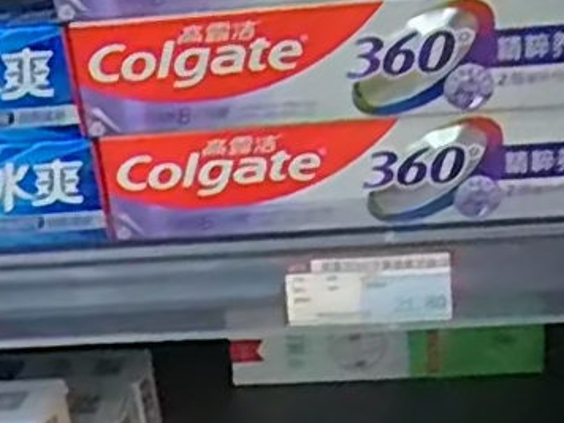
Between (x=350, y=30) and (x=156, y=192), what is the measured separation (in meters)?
0.116

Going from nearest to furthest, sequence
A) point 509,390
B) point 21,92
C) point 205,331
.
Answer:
1. point 21,92
2. point 205,331
3. point 509,390

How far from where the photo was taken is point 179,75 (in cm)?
40.0

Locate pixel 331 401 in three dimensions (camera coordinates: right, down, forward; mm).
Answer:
(39, 150, 743)

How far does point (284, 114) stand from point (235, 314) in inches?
3.97

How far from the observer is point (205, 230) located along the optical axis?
43.2cm

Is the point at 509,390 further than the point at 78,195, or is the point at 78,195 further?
the point at 509,390

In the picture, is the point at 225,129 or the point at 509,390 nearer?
the point at 225,129

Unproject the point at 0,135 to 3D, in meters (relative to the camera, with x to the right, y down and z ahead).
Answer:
(-0.127, -0.034, 0.420)

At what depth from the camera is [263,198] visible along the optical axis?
42.7 cm

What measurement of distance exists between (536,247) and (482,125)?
6.5 centimetres

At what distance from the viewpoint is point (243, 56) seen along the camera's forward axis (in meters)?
0.395

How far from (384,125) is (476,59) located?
0.158 feet

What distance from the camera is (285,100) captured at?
404 mm

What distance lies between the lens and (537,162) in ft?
1.362

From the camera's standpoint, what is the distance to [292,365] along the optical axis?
73.8 centimetres

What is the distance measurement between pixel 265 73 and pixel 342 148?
0.048m

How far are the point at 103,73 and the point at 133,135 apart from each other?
3.1cm

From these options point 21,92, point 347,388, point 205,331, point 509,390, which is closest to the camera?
point 21,92

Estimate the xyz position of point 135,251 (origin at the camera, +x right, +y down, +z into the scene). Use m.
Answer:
(-0.069, 0.019, 0.440)

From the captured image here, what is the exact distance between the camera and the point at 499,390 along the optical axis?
67.1 cm

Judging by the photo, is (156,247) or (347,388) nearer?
(156,247)

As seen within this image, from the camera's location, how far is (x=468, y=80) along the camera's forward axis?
39.5 cm
